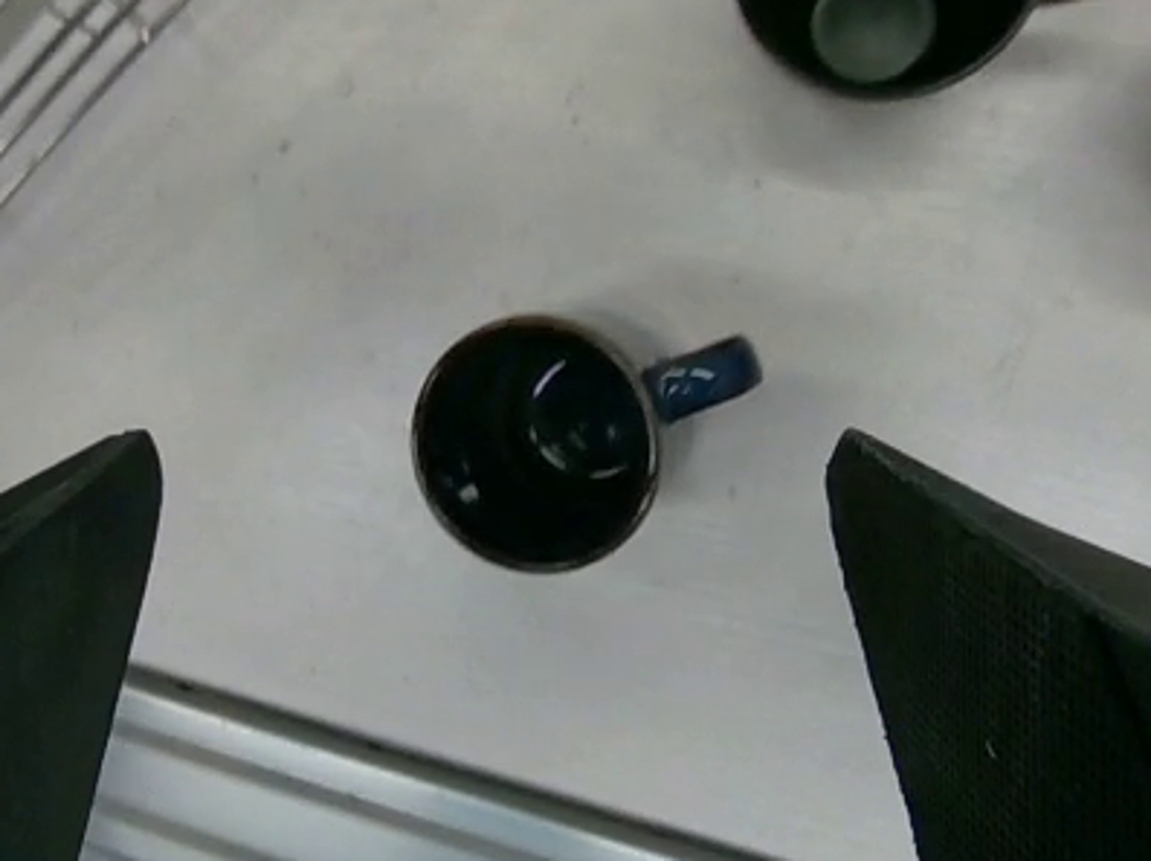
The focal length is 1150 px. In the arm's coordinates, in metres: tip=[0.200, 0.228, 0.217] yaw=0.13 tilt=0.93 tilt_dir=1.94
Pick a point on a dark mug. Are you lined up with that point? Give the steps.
Dark mug: pixel (534, 439)
Going straight down, the gripper lands at: (651, 389)
Offset right in the image: about -0.046 m
Offset up in the image: about -0.019 m
Image right, in the arm's axes = (cos(yaw), sin(yaw)) = (cos(0.13), sin(0.13)) = (0.992, 0.130)
Image up, in the arm's axes = (-sin(yaw), cos(yaw)) = (-0.130, 0.992)
Move = offset right * image right + offset up * image up = -0.046 * (0.992, 0.130) + (-0.019) * (-0.130, 0.992) = (-0.043, -0.025) m
New position = tip + move = (0.200, 0.228) + (-0.043, -0.025) = (0.157, 0.203) m
Distance to move = sqrt((-0.043)^2 + (-0.025)^2) = 0.050 m
Lined up (within 0.02 m)? 0.050 >= 0.02, so no
